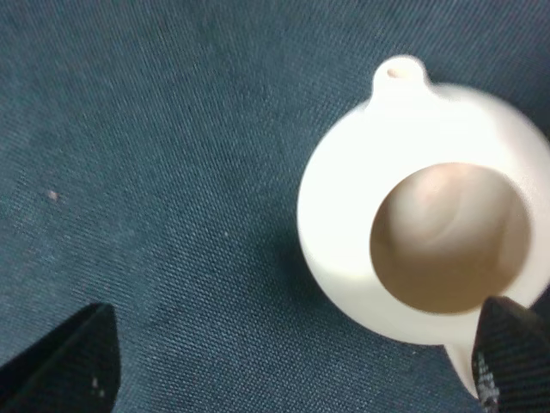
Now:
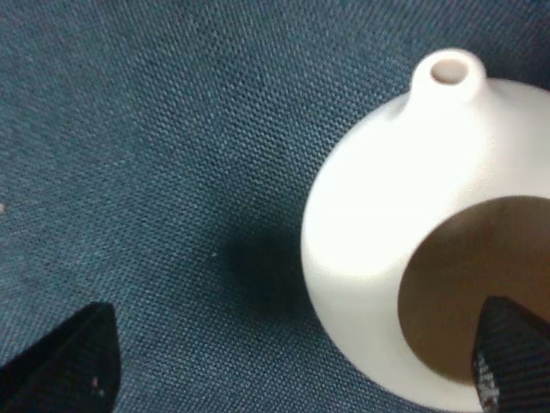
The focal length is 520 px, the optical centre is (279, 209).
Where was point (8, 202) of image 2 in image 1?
[58, 190]
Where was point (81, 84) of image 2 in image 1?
[122, 94]
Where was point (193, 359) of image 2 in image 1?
[208, 326]
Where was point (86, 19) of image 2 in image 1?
[128, 43]
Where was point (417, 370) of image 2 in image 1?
[386, 304]
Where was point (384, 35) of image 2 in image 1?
[361, 54]
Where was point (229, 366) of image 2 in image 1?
[238, 333]
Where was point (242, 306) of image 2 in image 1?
[249, 279]
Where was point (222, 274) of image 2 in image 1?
[232, 251]
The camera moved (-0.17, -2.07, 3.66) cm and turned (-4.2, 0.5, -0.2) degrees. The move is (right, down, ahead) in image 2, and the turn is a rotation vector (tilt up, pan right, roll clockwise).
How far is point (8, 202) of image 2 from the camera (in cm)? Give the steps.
In image 1: (58, 190)
Lens distortion: small
Corrected for the turn = (58, 190) rotated by (4.2, -0.5, 0.2) degrees = (52, 151)
Shift in y = 151 - 202 = -51 px
Pixels from centre = 151 - 209 = -58 px
Depth = (focal length · move down - pixels from centre · move ahead) / shift = (520 · (-2.07) - (-58) · 3.66) / (-51) = (-1076.4 - (-212.28)) / (-51) = -864.12 / (-51) = 16.9 cm
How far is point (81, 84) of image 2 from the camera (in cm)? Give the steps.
In image 1: (122, 94)
Lens distortion: small
Corrected for the turn = (122, 94) rotated by (4.2, -0.5, 0.2) degrees = (114, 52)
Shift in x = 114 - 81 = 33 px
Pixels from centre = 114 - 279 = -165 px
Depth = (focal length · move right - pixels from centre · move ahead) / shift = (520 · (-0.17) - (-165) · 3.66) / 33 = (-88.4 - (-603.9)) / 33 = 515.5 / 33 = 15.6 cm
